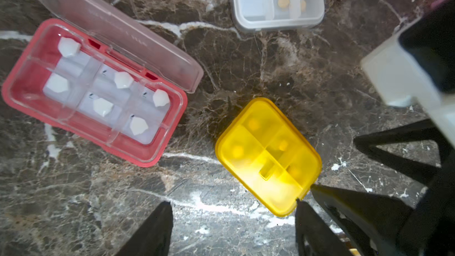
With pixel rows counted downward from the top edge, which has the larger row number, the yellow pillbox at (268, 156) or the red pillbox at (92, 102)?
The yellow pillbox
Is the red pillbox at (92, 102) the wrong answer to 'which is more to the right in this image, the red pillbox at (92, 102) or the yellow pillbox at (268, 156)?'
Yes
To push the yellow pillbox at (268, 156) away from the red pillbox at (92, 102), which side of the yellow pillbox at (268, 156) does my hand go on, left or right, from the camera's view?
Left
